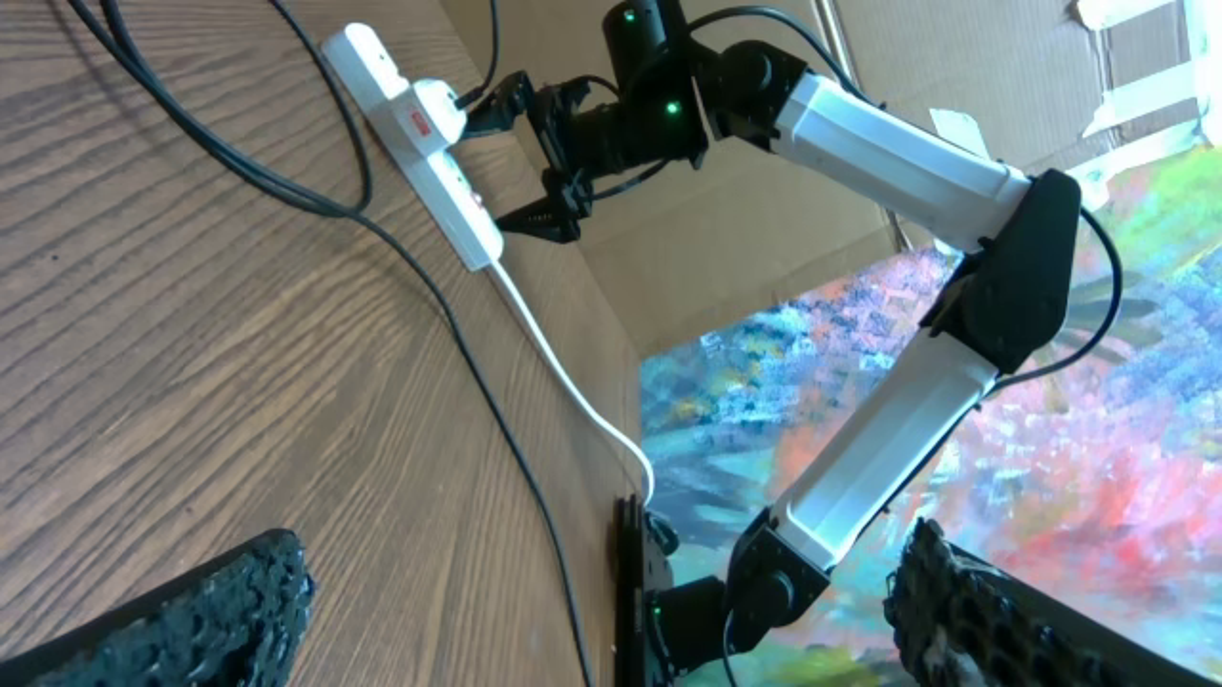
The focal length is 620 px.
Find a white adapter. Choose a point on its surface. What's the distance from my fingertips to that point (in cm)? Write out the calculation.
Where the fingertips would meet: pixel (607, 564), depth: about 9.5 cm
White adapter: pixel (413, 115), depth: about 45.1 cm
Ahead = object depth - fingertip depth = 45.1 - 9.5 = 35.6 cm
Right of the fingertips: about -14.5 cm
Down from the fingertips: about -20.1 cm
Total distance = sqrt(ahead^2 + right^2 + down^2) = sqrt(35.6^2 + (-14.5)^2 + (-20.1)^2) = 43.4 cm
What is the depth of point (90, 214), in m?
0.230
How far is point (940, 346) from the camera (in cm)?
43.6
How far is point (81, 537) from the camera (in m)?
0.185
